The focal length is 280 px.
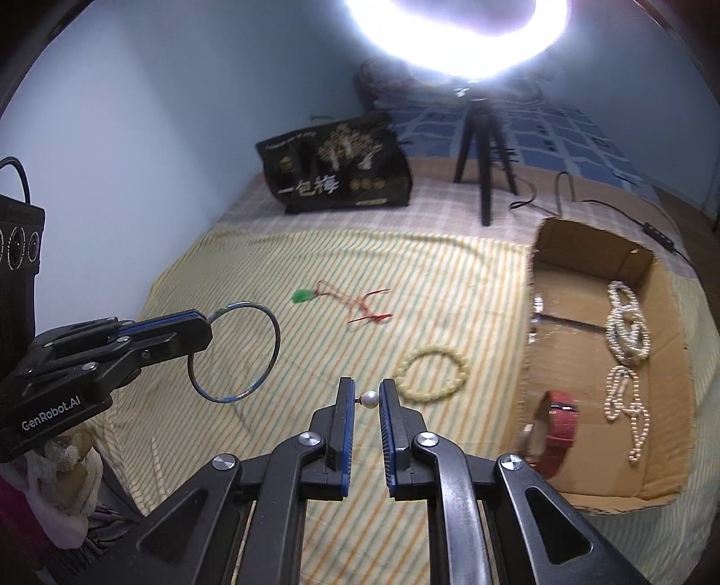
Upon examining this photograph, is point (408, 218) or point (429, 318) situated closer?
point (429, 318)

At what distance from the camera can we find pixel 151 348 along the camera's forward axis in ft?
0.329

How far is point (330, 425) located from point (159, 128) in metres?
0.620

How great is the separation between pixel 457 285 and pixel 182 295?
42.2 centimetres

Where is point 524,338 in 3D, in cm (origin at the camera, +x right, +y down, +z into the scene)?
(15.2, 2.4, 22.9)

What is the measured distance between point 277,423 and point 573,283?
346 millimetres

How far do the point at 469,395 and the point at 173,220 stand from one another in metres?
0.596

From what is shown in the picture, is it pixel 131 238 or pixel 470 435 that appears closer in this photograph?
pixel 470 435

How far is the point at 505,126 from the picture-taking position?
2.039 feet

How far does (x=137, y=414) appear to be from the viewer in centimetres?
28.2

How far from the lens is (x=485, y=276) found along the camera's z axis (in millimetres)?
284

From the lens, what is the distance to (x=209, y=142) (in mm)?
463

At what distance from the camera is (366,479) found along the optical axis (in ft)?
0.639

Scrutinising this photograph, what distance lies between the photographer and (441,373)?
0.234 m

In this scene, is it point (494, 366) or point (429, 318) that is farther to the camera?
point (429, 318)

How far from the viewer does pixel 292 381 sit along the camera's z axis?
26.5cm

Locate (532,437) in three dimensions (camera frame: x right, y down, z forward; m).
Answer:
(0.134, 0.099, 0.173)

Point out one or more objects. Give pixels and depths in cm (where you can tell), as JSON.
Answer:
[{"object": "bangle", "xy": [270, 335]}, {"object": "cardboard box", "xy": [540, 288], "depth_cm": 25.1}, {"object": "small pearl earring", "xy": [370, 398], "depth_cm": 12.1}, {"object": "yellow bead bracelet", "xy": [433, 370]}, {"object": "red watch strap", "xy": [558, 428], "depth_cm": 12.6}]
